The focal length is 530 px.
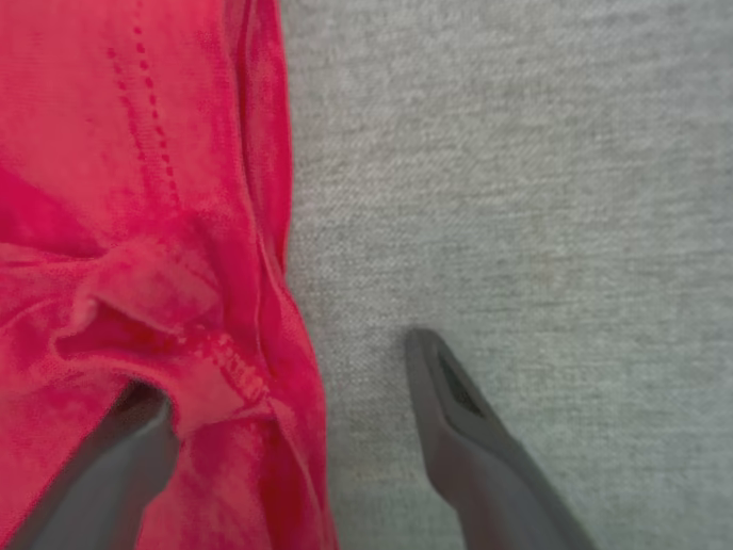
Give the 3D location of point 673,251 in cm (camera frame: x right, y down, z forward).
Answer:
(4.7, -0.4, 8.9)

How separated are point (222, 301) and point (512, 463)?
0.173ft

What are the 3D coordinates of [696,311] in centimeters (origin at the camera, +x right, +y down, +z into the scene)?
(5.1, 0.6, 9.0)

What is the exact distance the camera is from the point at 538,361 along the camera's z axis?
0.306ft

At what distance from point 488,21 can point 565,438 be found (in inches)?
2.73

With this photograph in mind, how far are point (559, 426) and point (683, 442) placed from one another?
20mm

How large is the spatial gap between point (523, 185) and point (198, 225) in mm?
53

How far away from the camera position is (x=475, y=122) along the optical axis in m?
0.087

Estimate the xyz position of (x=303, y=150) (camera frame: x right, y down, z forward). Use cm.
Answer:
(-1.1, -2.1, 8.9)

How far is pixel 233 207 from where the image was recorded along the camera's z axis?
0.087 metres

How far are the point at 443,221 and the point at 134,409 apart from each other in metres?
0.059

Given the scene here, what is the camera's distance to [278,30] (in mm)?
85

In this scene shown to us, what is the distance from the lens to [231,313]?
9.1 centimetres

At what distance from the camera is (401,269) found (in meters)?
0.091

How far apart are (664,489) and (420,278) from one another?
0.056 metres

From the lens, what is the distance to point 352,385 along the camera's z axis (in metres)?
0.096

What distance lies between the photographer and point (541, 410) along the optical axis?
9.5 centimetres

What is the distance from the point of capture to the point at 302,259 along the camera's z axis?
92 mm
